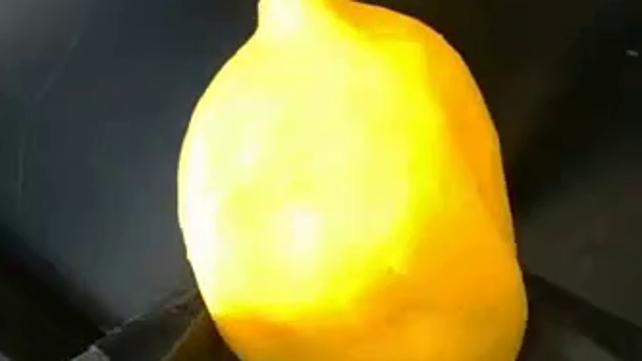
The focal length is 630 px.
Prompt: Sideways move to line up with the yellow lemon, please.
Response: My estimate is 6 mm left.

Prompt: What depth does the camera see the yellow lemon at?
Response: 73 mm or so.

